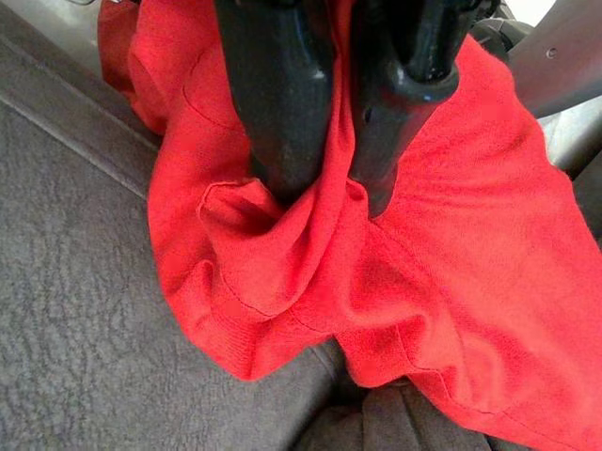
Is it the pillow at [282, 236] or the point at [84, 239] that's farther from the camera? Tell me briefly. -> It's the point at [84, 239].
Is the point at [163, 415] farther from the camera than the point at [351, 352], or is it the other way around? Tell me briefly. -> I think the point at [163, 415].
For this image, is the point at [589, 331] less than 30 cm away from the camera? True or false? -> True.
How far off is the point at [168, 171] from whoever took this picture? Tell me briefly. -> It's 10.4 cm away.
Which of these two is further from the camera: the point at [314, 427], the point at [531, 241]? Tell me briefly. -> The point at [314, 427], I'd say.
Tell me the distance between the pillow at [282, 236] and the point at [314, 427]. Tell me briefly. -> Straight line: 15.3 cm.
